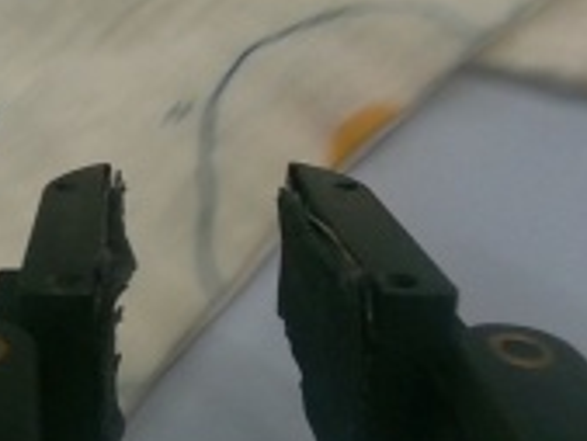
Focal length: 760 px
Input: I wonder if point column 512, row 74 is further away from the camera than point column 380, row 359. Write 1 for yes and 0 for no.
Output: 1
Input: Estimate the camera's range to point column 387, row 1.
Output: 186 mm
Input: From the camera, how far is point column 140, row 324?
Output: 144 mm
Input: Say the depth of point column 449, row 213.
Output: 161 mm
Input: What depth would a depth sensor at the camera report for point column 328, row 210?
Output: 94 mm
